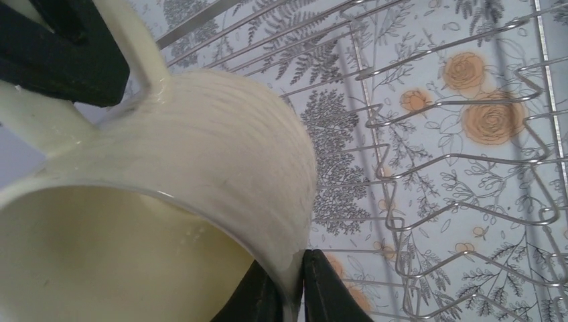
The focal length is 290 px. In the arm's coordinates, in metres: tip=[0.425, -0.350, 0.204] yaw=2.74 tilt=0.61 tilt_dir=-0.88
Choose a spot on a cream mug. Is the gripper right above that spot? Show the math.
Cream mug: pixel (121, 263)
Spot straight below the gripper: (404, 166)
Offset right in the picture: about -0.076 m
Offset up in the picture: about -0.014 m
Picture right, in the arm's axes = (cos(yaw), sin(yaw)) = (cos(2.74), sin(2.74)) = (-0.920, 0.391)
Picture up, in the arm's axes = (-sin(yaw), cos(yaw)) = (-0.391, -0.920)
Move = offset right * picture right + offset up * picture up = -0.076 * (-0.920, 0.391) + (-0.014) * (-0.391, -0.920) = (0.075, -0.017) m
Target = tip + move = (0.425, -0.350) + (0.075, -0.017) = (0.500, -0.367) m
Distance to move = sqrt(0.075^2 + (-0.017)^2) = 0.077 m
Lined up (within 0.02 m)? 0.077 >= 0.02, so no
